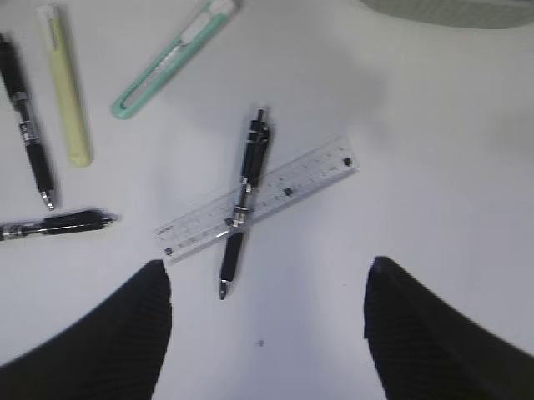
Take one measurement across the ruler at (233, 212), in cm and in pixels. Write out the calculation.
Actual size ≈ 15.9 cm
Opposite edges: (161, 249), (351, 152)
Apparent size = √((351 − 161)² + (249 − 152)²) = 213 px
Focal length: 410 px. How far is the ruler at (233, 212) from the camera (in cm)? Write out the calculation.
Distance = focal length × actual size / apparent size = 410 × 15.9 / 213 = 30.6 cm
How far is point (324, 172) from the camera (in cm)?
30.4
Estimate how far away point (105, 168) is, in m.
0.330
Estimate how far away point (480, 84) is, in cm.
29.0
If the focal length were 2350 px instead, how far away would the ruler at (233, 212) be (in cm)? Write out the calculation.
Distance = focal length × actual size / apparent size = 2350 × 15.9 / 213 = 175.4 cm
